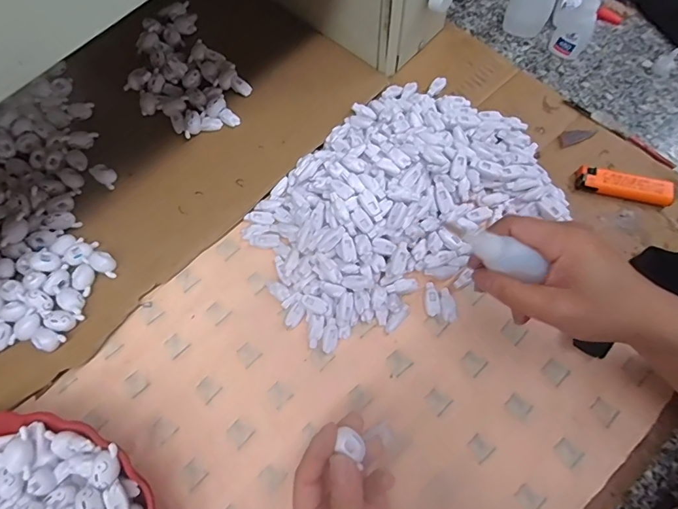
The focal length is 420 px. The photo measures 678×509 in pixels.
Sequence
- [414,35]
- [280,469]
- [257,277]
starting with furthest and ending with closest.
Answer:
[414,35] → [257,277] → [280,469]

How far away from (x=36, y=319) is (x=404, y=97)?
0.399 m

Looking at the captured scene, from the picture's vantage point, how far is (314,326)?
1.170 feet

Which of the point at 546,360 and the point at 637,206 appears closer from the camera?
the point at 546,360

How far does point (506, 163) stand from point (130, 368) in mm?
379

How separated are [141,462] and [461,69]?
1.594 feet

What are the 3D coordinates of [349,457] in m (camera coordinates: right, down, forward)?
(0.006, 0.128, 0.267)

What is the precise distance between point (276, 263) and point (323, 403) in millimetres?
127

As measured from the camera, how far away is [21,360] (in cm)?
33.7

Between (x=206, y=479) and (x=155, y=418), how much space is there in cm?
6.5

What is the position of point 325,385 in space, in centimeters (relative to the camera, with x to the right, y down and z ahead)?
(-1.2, 10.9, 35.0)

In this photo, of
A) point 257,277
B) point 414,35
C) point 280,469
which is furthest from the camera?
point 414,35

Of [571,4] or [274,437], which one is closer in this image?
[274,437]

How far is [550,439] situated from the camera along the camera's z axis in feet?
1.083

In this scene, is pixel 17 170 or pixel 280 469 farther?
pixel 17 170

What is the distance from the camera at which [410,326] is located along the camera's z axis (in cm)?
36.2

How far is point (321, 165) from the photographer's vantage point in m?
0.398

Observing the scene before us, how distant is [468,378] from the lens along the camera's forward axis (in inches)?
13.74

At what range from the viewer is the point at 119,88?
44.5 cm

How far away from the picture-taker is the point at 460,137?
1.310 feet

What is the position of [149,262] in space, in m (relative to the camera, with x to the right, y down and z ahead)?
(-0.172, 0.007, 0.375)

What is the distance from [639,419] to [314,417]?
9.91 inches

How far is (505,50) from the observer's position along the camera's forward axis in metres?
0.486
